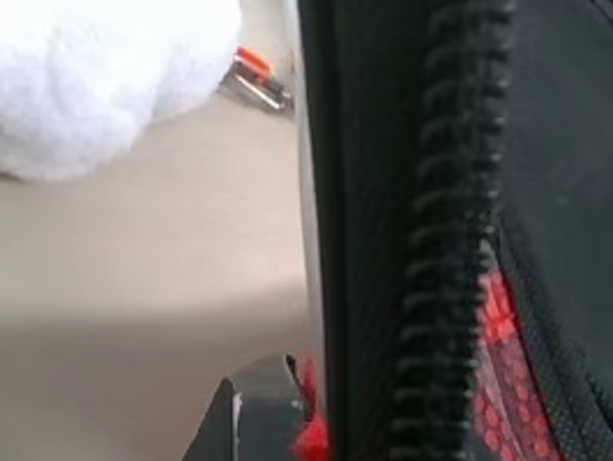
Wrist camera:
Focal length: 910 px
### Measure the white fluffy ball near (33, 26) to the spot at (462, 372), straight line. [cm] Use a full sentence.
Going straight from the white fluffy ball near (33, 26) to the spot at (462, 372) covers 10.6 cm.

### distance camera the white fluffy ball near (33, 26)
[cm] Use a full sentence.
The depth of the white fluffy ball near (33, 26) is 14.2 cm.

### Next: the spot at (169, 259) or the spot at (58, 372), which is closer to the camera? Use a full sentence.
Between the spot at (169, 259) and the spot at (58, 372), the one closer to the camera is the spot at (58, 372).

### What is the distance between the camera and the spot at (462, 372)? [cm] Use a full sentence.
The camera's distance to the spot at (462, 372) comes out to 5.9 cm.

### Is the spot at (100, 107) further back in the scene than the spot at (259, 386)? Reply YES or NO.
YES

